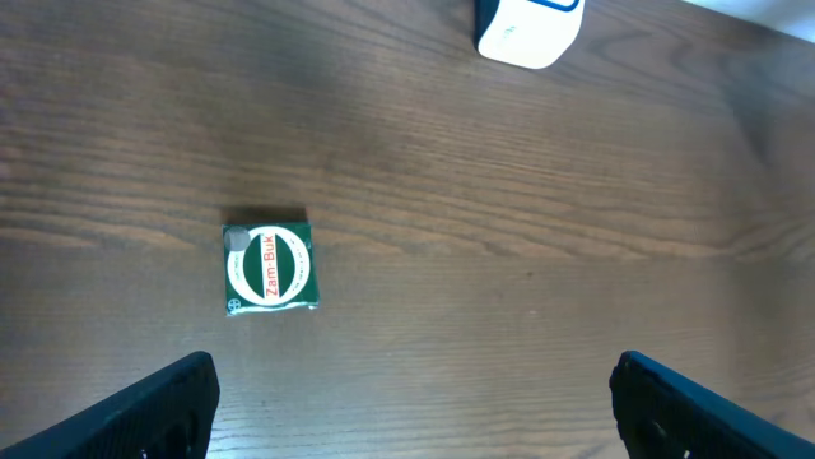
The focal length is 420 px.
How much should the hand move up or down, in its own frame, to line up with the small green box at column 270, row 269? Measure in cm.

Down: 8.2 cm.

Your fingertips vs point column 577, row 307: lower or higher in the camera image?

Lower.

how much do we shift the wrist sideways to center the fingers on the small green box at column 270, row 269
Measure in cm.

Left: 9.9 cm.

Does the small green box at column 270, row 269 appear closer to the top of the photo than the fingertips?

Yes.

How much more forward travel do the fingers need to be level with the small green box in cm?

18.0 cm.

